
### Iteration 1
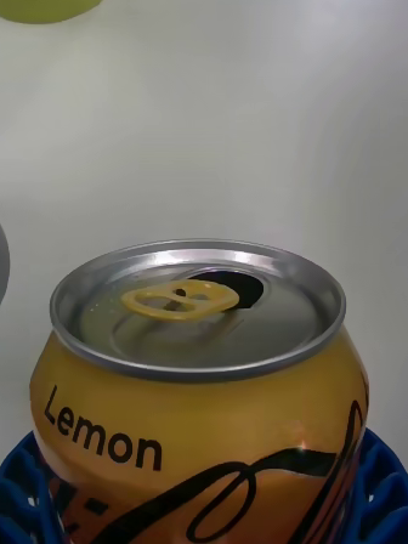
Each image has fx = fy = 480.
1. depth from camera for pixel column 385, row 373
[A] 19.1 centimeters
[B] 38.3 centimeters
B

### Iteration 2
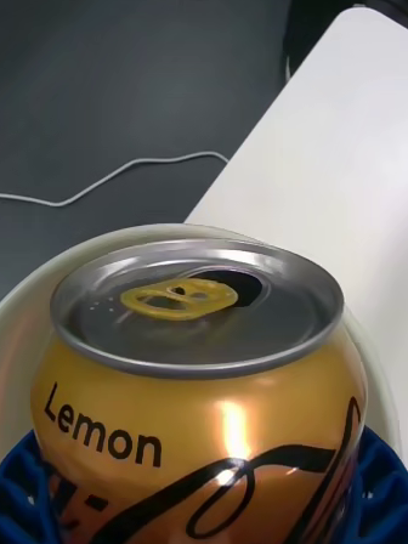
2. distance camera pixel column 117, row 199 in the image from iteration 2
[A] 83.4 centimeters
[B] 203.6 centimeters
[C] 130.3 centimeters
C
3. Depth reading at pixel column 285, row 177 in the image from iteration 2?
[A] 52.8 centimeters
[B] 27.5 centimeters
A
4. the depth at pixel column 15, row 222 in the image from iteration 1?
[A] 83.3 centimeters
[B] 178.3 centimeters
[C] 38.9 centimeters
C
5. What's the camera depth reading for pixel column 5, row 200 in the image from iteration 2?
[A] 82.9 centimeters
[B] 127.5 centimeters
B
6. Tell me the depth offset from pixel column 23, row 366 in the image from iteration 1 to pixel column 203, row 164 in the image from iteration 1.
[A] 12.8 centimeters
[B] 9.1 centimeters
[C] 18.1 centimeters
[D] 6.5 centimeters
D
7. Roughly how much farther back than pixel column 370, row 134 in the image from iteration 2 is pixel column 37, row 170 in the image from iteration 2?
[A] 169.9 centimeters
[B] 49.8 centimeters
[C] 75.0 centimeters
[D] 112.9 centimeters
C
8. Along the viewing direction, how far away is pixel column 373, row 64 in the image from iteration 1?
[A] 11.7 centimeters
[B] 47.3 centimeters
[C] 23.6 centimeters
B
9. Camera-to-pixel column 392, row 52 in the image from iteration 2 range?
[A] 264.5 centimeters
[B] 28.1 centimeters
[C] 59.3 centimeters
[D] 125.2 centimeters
C
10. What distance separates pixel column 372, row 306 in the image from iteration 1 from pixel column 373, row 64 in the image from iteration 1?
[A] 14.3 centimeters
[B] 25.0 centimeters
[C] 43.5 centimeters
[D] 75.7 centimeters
B
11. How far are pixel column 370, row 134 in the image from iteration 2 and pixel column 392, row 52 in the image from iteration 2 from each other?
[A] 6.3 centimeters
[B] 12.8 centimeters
B
